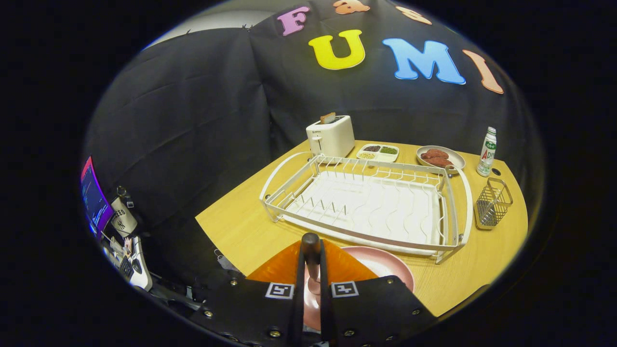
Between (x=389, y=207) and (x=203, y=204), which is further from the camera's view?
(x=203, y=204)

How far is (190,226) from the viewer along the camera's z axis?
2.367 feet

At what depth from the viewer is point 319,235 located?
306 mm

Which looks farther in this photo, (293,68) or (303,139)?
(303,139)

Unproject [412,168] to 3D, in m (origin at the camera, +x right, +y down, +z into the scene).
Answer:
(0.257, -0.032, 0.350)

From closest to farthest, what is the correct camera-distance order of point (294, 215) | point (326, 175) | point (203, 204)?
point (294, 215) < point (326, 175) < point (203, 204)

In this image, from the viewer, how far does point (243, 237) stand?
337 millimetres

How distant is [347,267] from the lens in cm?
9.2

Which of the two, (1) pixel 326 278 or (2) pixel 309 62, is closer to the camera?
(1) pixel 326 278

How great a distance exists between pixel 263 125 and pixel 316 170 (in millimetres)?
734

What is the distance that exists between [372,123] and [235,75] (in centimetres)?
89.9

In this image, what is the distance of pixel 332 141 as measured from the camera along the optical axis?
540 millimetres

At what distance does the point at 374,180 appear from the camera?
43.4 cm

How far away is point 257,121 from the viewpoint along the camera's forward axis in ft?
3.209

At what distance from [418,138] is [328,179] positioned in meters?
0.515

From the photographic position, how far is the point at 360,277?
7.7cm

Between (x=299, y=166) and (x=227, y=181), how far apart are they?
1.829ft

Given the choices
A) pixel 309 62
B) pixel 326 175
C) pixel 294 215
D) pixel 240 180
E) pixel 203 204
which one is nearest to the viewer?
pixel 294 215

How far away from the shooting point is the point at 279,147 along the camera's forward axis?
3.893 ft

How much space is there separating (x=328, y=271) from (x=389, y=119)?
769 millimetres

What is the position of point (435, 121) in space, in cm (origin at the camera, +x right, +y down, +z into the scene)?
(55.3, -30.4, 50.4)

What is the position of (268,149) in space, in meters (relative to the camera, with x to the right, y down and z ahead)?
(-0.330, -0.263, 1.130)

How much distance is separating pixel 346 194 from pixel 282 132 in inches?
33.97
